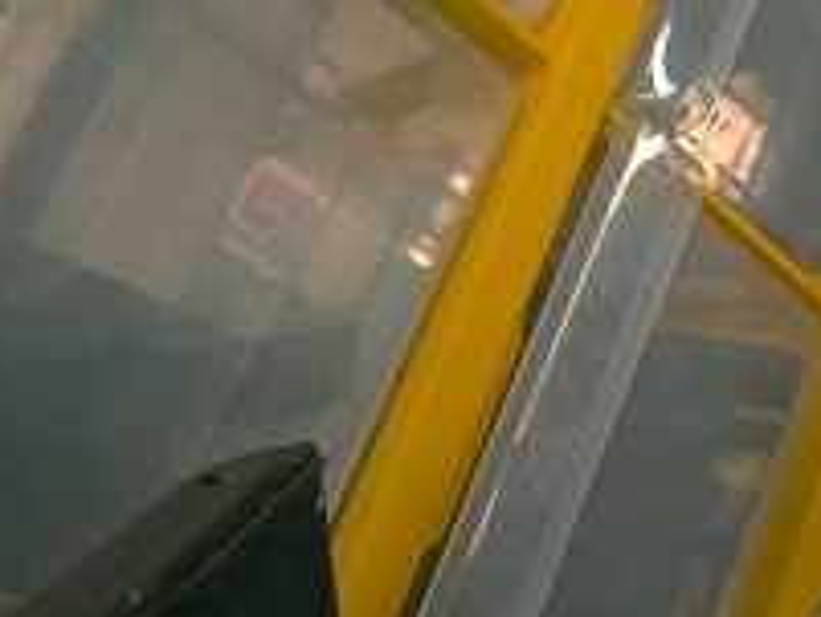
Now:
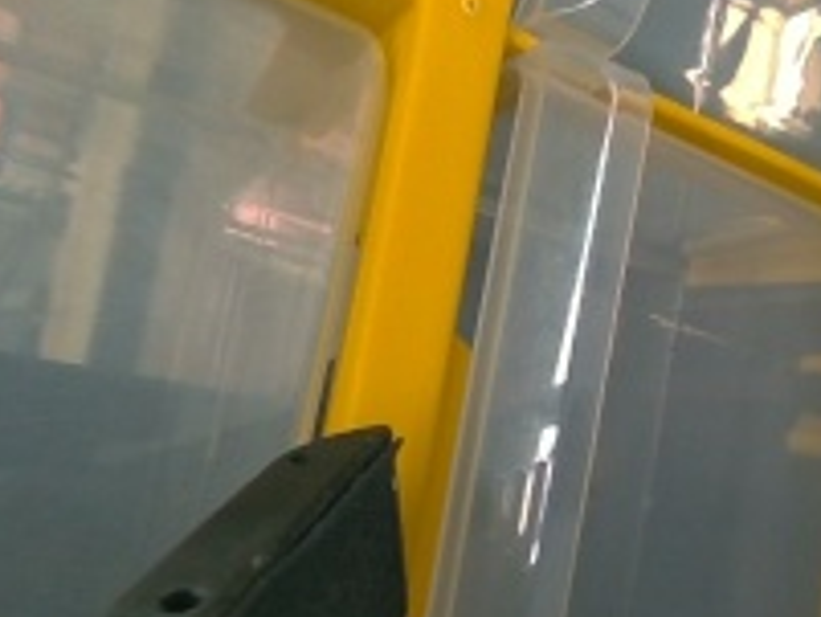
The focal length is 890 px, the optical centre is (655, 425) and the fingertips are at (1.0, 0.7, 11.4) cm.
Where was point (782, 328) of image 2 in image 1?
[724, 378]
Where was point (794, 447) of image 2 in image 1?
[715, 475]
